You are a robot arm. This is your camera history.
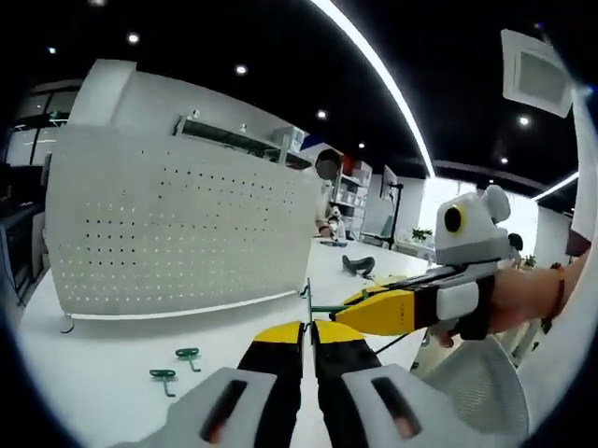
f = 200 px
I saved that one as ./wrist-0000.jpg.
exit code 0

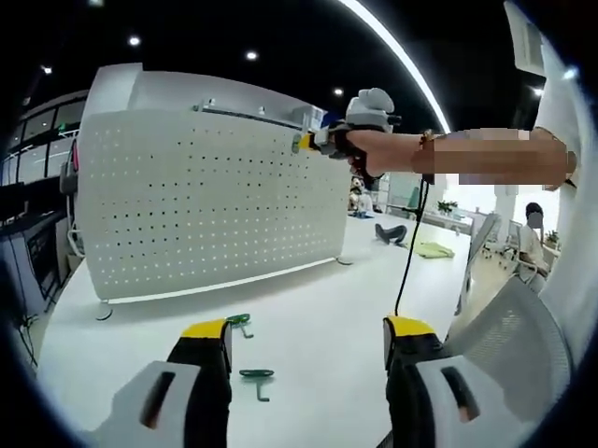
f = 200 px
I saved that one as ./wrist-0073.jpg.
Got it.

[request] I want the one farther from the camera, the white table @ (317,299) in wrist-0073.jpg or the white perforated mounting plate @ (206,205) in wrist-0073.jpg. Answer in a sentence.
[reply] Between the white table @ (317,299) in wrist-0073.jpg and the white perforated mounting plate @ (206,205) in wrist-0073.jpg, the more distant from the lens is the white table.
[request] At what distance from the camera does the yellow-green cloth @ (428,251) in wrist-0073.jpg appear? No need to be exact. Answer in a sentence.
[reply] The range from the camera to the yellow-green cloth @ (428,251) in wrist-0073.jpg is 31 in.
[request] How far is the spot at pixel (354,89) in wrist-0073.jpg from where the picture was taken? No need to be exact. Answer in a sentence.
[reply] From the look of it, the spot at pixel (354,89) in wrist-0073.jpg is 116 in from the camera.
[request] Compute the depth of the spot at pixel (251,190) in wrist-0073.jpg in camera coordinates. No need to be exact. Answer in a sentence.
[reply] From where the picture was taken, the spot at pixel (251,190) in wrist-0073.jpg is about 16 in away.
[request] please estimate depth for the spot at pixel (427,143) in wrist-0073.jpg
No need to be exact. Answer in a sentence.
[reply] The picture puts the spot at pixel (427,143) in wrist-0073.jpg at a depth of 7 in.
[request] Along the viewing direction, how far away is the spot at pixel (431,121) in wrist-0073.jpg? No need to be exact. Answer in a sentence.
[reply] The estimated depth of the spot at pixel (431,121) in wrist-0073.jpg from the camera is 134 in.
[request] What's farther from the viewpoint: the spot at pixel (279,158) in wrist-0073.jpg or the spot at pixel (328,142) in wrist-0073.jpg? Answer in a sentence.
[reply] Comparing the spot at pixel (279,158) in wrist-0073.jpg with the spot at pixel (328,142) in wrist-0073.jpg, the object at greater depth is the spot at pixel (279,158) in wrist-0073.jpg.
